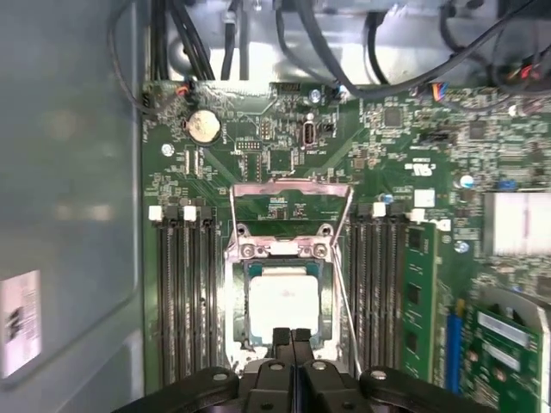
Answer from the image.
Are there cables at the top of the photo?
Yes, several dark ones.
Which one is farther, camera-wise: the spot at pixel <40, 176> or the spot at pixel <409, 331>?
the spot at pixel <409, 331>
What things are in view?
A green circuit board with a processor in its socket, memory slots, a round coin battery, cables, a grey metal panel and a black gripper.
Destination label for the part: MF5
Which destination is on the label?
The label gives the destination as MF5.
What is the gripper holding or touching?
Nothing that can be clearly seen.
